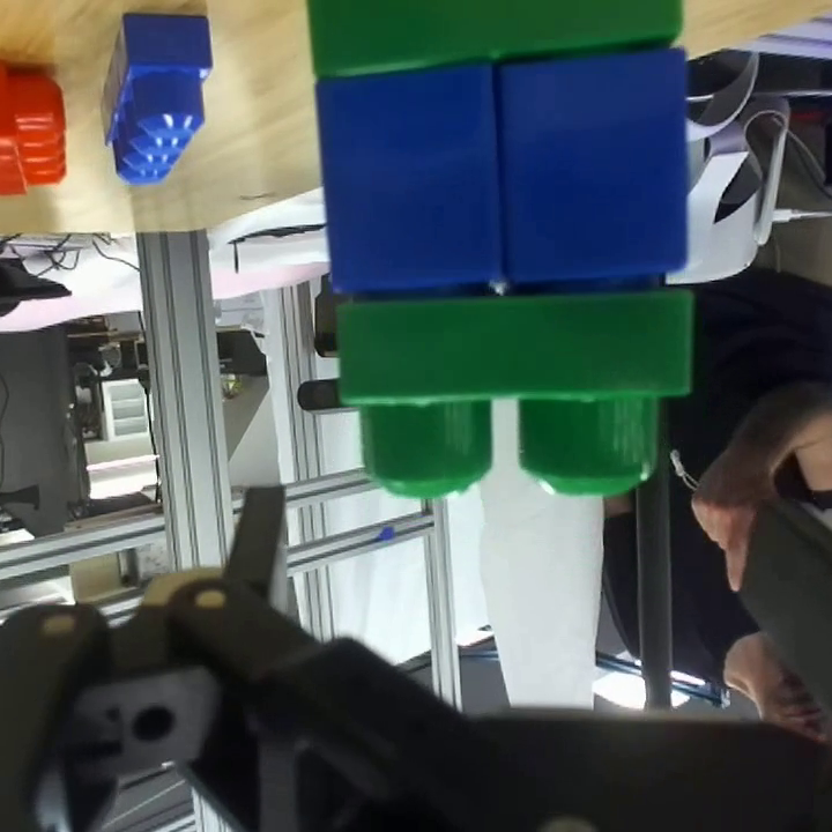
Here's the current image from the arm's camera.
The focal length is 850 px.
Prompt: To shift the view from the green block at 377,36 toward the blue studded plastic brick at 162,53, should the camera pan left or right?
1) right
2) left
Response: 2

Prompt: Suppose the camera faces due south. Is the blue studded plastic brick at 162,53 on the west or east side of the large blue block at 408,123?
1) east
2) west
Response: 1

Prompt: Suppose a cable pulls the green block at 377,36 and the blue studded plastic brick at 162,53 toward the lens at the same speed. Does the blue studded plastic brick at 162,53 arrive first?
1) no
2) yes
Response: 1

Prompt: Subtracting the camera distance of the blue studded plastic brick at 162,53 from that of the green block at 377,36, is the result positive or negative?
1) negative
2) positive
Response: 1

